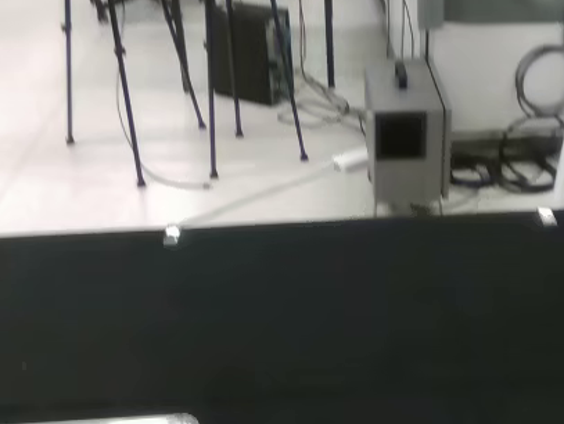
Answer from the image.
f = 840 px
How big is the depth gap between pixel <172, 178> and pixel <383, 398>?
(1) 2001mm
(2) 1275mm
(1) 2001mm

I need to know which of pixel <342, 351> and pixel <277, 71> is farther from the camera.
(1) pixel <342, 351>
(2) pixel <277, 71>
(2) pixel <277, 71>

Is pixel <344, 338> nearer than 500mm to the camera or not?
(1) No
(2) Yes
(1) No

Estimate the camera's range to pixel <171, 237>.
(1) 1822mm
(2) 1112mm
(2) 1112mm

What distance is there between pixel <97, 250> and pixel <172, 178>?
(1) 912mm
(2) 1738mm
(2) 1738mm

